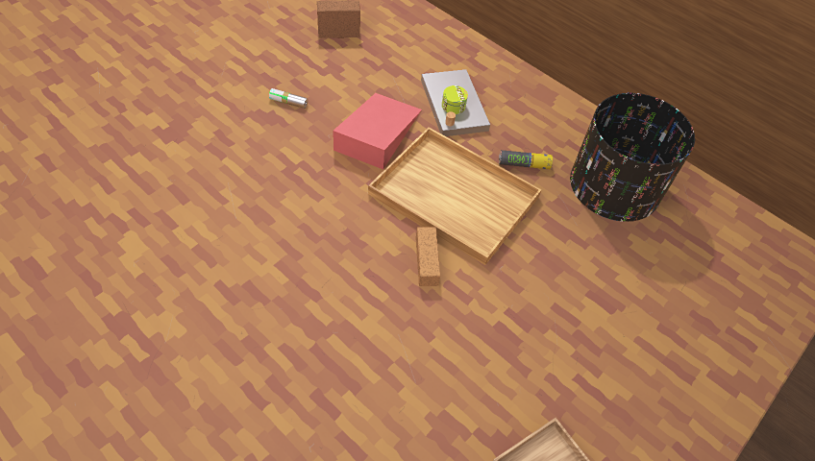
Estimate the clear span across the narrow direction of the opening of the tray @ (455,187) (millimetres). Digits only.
122

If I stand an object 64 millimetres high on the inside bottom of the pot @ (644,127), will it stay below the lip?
yep

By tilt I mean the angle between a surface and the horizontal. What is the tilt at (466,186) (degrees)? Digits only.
0

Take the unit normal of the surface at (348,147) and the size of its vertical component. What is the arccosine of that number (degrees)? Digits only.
90

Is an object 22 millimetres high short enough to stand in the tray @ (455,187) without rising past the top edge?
nope

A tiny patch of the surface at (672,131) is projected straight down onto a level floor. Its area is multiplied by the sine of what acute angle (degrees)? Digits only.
0

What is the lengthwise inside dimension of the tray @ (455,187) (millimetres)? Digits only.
161

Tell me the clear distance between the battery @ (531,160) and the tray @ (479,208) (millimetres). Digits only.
12

